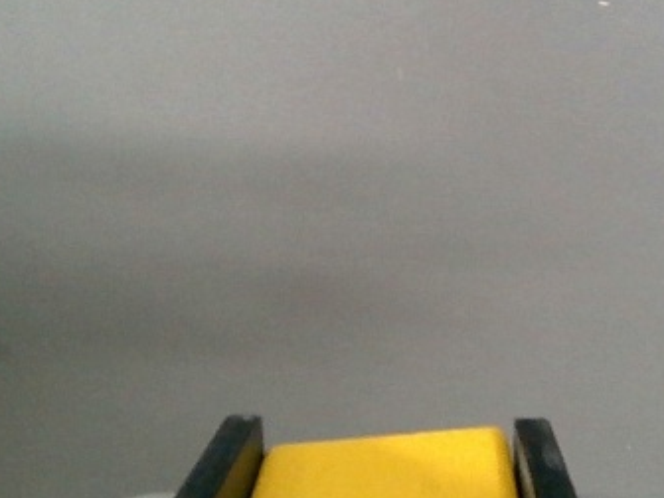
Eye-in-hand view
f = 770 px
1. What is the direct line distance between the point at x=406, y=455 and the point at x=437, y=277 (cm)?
36.7 centimetres
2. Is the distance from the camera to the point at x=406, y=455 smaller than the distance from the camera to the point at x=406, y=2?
Yes
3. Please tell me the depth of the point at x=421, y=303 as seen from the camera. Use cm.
50.9 centimetres
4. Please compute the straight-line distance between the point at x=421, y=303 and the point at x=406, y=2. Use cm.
19.4 centimetres
